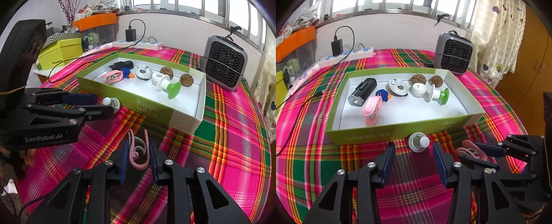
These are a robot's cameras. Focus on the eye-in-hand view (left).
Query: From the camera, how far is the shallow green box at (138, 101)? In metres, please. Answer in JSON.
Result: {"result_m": 0.142}
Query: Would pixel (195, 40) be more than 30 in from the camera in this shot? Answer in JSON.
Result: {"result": false}
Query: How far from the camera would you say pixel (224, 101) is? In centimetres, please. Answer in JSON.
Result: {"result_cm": 17.4}
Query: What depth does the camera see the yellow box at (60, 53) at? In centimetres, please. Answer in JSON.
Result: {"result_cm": 31.1}
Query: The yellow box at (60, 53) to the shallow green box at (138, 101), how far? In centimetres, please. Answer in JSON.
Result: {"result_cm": 45.1}
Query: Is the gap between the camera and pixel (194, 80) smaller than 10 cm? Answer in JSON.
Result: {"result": false}
